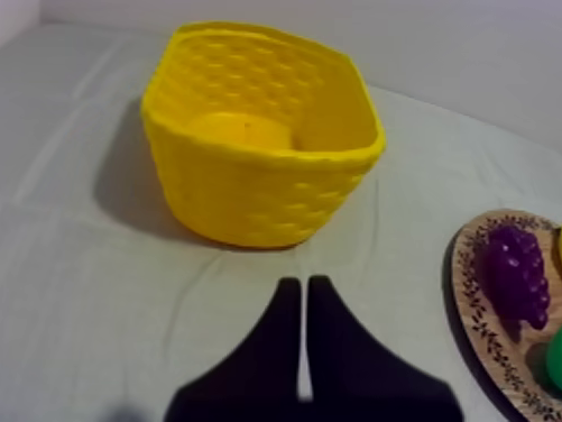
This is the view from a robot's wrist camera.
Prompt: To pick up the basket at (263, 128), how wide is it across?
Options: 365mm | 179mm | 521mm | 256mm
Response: 179mm

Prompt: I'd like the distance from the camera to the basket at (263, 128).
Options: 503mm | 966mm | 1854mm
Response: 503mm

